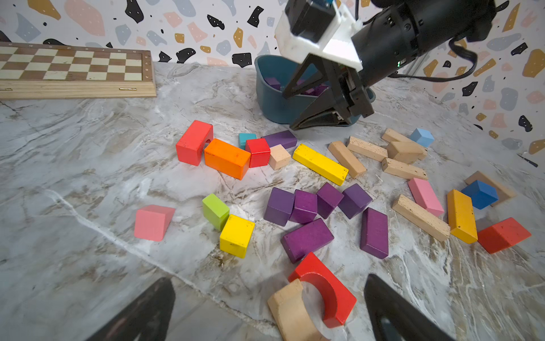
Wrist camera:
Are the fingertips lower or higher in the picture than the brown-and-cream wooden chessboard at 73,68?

lower

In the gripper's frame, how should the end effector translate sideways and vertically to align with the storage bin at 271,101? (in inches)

right by 0.1 in, then up by 1.8 in

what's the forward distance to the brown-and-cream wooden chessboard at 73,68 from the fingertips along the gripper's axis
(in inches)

about 11.5 in

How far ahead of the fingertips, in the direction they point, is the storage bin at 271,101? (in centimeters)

about 30.5 cm

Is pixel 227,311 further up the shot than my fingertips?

no

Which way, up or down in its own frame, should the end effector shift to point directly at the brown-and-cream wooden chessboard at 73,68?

up

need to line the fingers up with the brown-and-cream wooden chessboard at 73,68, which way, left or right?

left

